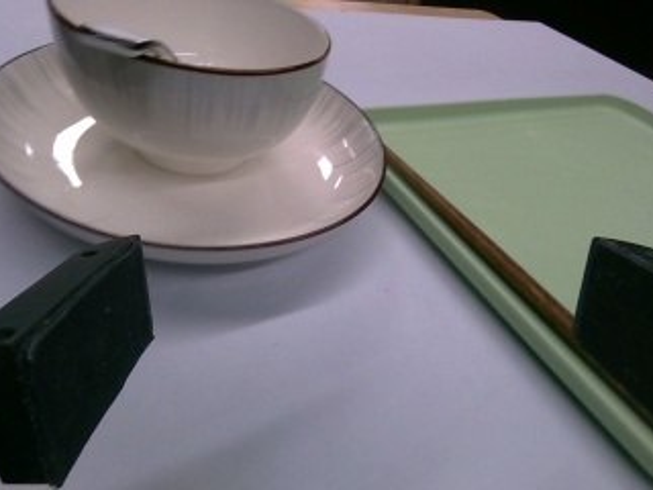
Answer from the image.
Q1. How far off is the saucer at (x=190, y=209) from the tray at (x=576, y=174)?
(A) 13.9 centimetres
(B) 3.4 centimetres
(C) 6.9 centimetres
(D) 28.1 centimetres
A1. (D) 28.1 centimetres

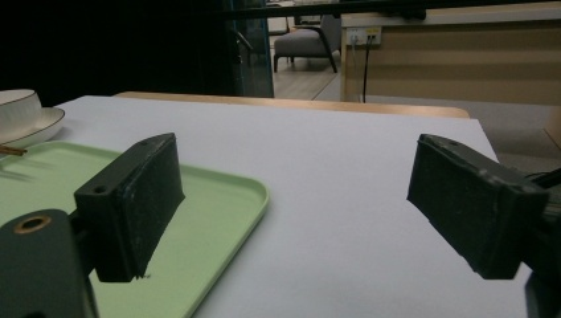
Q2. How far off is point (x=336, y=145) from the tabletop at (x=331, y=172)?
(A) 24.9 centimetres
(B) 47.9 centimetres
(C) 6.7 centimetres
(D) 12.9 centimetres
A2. (C) 6.7 centimetres

